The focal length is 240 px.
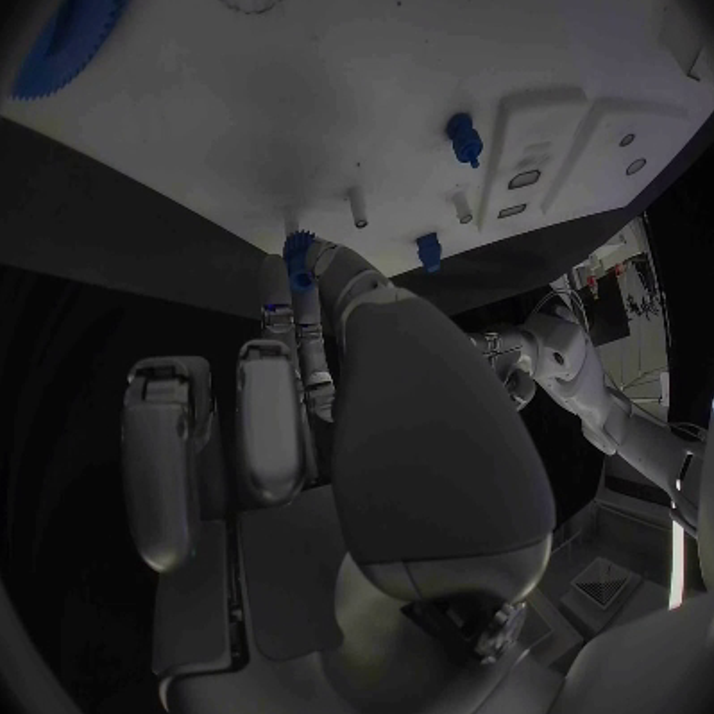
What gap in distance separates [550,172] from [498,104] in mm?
73

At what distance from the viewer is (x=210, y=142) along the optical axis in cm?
7.1

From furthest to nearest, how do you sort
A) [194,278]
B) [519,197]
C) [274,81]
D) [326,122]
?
[194,278] > [519,197] > [326,122] > [274,81]

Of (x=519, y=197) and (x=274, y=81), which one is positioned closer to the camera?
(x=274, y=81)

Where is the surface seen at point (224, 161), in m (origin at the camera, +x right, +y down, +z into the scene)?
(-0.060, -0.069, 0.082)

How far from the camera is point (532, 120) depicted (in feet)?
0.249

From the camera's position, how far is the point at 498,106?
7.7cm

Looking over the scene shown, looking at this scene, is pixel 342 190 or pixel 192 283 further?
pixel 192 283

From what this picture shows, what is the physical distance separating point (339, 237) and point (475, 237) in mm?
139

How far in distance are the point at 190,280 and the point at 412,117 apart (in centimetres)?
18.4

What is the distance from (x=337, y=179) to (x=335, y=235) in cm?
4.9

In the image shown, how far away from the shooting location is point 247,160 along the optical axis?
0.283 ft

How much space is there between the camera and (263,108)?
6.7 centimetres

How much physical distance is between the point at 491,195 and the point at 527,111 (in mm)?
64

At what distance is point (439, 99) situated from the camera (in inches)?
2.99

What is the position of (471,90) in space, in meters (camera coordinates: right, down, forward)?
(0.050, -0.093, 0.071)

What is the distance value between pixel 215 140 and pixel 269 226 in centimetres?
6.3

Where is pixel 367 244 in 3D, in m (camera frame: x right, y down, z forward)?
(0.009, -0.073, 0.185)

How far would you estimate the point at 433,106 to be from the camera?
7.9 cm

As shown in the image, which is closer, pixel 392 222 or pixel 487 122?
pixel 487 122

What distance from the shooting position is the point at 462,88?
71 mm

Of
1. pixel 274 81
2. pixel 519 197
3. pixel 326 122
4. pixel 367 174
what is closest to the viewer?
pixel 274 81

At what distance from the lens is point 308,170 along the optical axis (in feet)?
0.339
